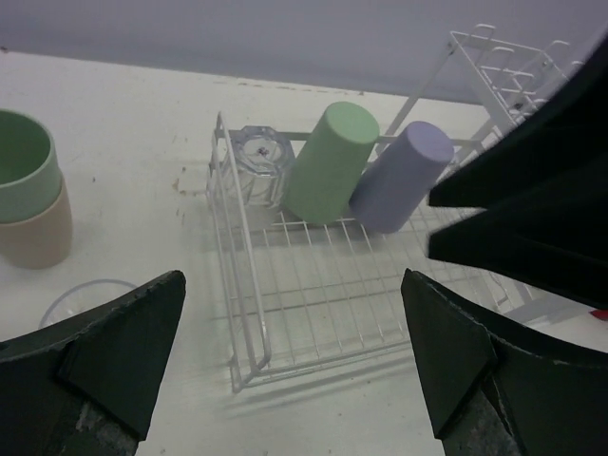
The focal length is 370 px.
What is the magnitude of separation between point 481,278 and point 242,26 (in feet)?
1.783

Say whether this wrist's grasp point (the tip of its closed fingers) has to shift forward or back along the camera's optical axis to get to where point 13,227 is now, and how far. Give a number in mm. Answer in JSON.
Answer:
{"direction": "forward", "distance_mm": 137}

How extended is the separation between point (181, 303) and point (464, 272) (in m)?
0.496

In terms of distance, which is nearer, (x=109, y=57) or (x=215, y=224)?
(x=215, y=224)

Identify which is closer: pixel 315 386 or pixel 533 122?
pixel 533 122

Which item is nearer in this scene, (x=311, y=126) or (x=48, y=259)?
(x=48, y=259)

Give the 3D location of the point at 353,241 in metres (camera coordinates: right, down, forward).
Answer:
(0.061, 0.015, 0.518)

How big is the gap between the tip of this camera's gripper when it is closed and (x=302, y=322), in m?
0.295

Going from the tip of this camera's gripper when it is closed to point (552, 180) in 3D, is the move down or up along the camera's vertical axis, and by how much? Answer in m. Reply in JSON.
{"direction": "up", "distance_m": 0.043}

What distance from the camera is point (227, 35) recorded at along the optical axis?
597 millimetres

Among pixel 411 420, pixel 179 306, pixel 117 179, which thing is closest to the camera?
pixel 179 306

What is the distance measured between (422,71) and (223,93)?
1.381 feet

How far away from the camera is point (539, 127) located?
0.153 metres

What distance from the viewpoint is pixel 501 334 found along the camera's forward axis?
8.2 cm

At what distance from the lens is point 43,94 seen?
1.576 feet

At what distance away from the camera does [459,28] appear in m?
0.692

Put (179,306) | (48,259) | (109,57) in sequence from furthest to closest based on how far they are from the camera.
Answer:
(109,57) → (48,259) → (179,306)

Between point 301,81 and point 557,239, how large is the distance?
25.39 inches

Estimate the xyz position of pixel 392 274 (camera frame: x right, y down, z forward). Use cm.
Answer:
(11.4, 5.9, 50.9)

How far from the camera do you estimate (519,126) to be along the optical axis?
0.538 feet

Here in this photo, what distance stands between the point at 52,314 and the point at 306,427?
10.67 inches

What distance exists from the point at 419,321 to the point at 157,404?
1.015ft

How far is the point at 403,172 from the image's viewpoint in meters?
0.414

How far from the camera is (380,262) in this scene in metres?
0.512

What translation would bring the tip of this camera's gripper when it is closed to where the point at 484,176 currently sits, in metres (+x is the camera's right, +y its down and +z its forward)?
(0.091, -0.050, 0.026)

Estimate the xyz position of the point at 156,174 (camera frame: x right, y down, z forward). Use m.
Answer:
(-0.196, -0.073, 0.471)

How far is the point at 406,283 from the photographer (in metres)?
0.144
